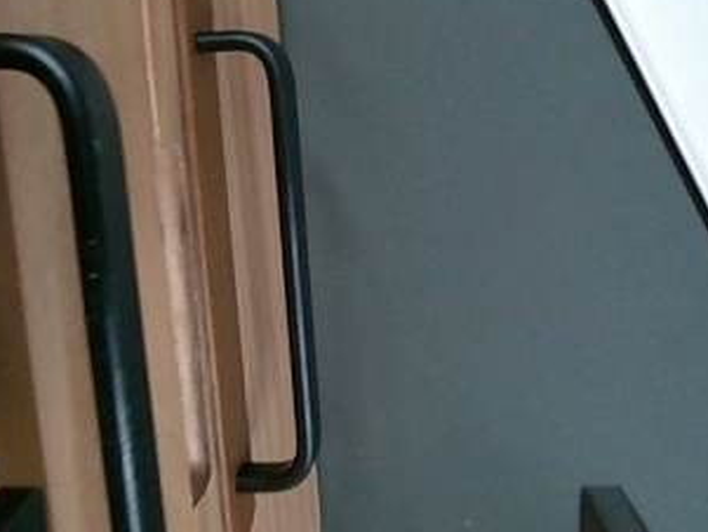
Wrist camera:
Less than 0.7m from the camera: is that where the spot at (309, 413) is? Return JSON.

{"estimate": true}

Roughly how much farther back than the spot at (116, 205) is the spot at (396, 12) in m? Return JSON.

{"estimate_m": 0.255}

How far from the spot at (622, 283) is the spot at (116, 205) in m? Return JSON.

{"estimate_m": 0.319}

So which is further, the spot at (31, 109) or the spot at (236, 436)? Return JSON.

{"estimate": "spot at (236, 436)"}

